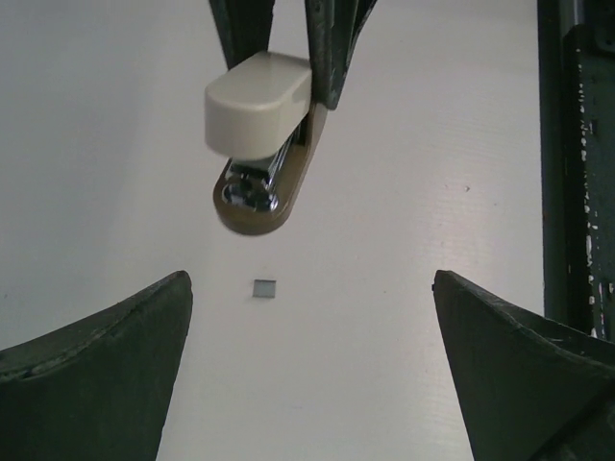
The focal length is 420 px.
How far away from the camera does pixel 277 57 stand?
143 millimetres

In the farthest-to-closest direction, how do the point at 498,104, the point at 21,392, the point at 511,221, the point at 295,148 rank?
1. the point at 498,104
2. the point at 511,221
3. the point at 295,148
4. the point at 21,392

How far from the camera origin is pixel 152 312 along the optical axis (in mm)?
115

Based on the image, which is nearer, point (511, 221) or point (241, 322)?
point (241, 322)

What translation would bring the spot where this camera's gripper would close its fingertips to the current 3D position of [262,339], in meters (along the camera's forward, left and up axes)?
(0.157, 0.035, -0.062)

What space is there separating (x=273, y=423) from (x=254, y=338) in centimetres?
6.0

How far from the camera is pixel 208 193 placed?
332 mm

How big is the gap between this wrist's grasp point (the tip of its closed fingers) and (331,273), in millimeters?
176

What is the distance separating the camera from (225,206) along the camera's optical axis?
140 mm

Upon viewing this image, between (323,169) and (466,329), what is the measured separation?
0.803ft

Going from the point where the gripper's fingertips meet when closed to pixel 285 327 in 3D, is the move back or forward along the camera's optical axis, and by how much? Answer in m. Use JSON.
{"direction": "forward", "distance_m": 0.161}

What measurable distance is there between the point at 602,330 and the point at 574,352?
1.070 feet

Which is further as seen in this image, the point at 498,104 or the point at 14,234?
the point at 498,104

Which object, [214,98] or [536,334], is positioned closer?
[536,334]

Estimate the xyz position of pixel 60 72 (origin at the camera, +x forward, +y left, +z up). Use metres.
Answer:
(0.348, 0.205, 0.131)

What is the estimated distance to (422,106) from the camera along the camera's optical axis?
37.2cm

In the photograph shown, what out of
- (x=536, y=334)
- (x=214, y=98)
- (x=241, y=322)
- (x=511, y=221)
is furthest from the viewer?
(x=511, y=221)

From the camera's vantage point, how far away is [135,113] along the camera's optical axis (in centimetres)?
34.4

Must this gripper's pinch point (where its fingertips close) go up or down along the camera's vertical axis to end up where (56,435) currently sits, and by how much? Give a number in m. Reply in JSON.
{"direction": "down", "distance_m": 0.018}

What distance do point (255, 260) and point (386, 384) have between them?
13.6cm

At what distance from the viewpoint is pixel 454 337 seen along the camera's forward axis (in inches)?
5.07

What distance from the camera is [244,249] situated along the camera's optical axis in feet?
1.060

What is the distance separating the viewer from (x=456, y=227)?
1.129 ft

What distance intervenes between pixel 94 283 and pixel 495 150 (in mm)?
348

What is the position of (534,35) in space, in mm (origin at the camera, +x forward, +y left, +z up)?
(406, -227, 195)

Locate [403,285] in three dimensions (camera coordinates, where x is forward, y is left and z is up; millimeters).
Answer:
(327, -76, -44)

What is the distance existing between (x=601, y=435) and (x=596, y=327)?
1.093 feet
